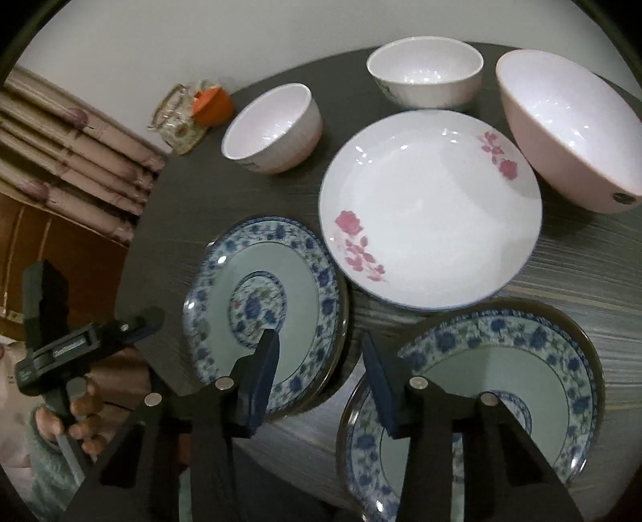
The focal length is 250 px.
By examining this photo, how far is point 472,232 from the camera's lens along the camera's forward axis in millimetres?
152

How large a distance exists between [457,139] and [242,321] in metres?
0.256

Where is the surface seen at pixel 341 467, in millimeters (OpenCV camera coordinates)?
(14, 136, 133)

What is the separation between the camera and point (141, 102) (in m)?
0.488

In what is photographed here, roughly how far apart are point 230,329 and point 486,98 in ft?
1.211

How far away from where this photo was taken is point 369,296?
0.604 ft

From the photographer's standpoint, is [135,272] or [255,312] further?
[135,272]

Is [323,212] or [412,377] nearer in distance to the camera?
[412,377]

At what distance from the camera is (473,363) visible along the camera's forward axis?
0.422 feet

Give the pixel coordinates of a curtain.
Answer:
(72,160)

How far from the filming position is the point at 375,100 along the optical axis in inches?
9.38

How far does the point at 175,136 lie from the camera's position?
0.405 metres

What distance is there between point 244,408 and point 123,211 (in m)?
1.068

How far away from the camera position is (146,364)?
0.943m

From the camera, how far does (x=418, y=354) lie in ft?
0.463

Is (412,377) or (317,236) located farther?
(317,236)

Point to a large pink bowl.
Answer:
(569, 133)

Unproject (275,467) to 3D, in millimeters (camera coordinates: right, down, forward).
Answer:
(-42, 181, 174)

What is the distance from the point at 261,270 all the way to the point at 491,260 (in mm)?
195
